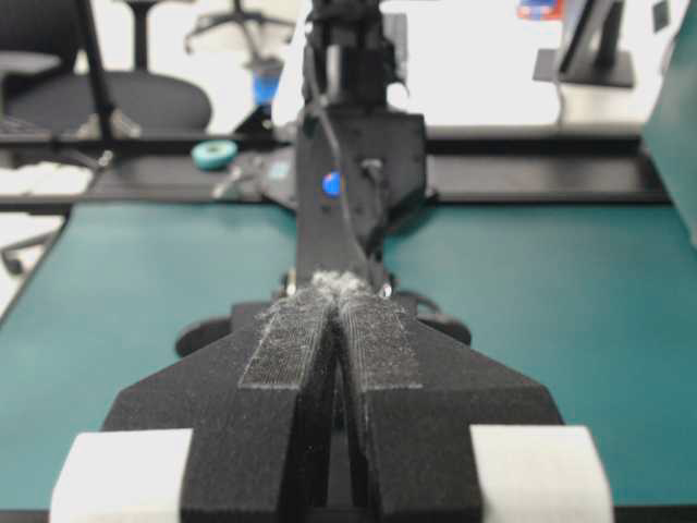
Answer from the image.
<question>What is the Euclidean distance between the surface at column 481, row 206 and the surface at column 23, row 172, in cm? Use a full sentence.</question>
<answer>The 3D distance between the surface at column 481, row 206 and the surface at column 23, row 172 comes to 60.1 cm.</answer>
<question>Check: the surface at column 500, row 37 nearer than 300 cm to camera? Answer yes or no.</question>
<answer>Yes.</answer>
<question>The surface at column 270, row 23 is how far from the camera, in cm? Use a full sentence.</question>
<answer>The range from the camera to the surface at column 270, row 23 is 302.0 cm.</answer>
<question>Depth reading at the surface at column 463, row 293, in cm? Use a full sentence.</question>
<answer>The depth of the surface at column 463, row 293 is 60.4 cm.</answer>
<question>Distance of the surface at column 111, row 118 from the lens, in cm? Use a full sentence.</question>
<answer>The surface at column 111, row 118 is at a depth of 84.4 cm.</answer>
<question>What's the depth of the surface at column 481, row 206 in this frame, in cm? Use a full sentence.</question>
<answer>The surface at column 481, row 206 sits 74.6 cm from the camera.</answer>
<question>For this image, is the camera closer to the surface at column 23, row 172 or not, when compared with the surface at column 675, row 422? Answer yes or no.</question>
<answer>No.</answer>
